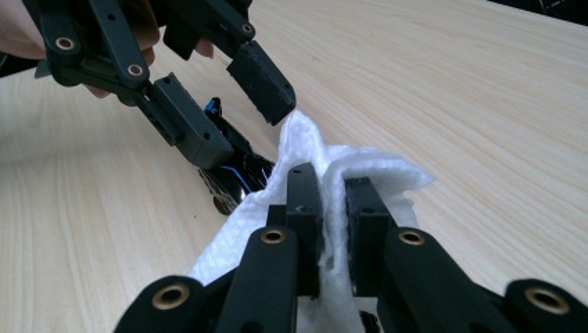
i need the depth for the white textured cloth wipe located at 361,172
Close to 3.7 inches.

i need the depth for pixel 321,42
Close to 13.9 inches.

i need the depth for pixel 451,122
Close to 9.5 inches.

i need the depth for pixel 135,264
Close to 7.1 inches.

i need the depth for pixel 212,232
Close to 7.6 inches.

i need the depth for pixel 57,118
Close to 11.6 inches.

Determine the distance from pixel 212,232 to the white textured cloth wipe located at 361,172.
They're about 5.0 inches apart.

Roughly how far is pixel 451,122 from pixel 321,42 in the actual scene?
Approximately 7.2 inches.

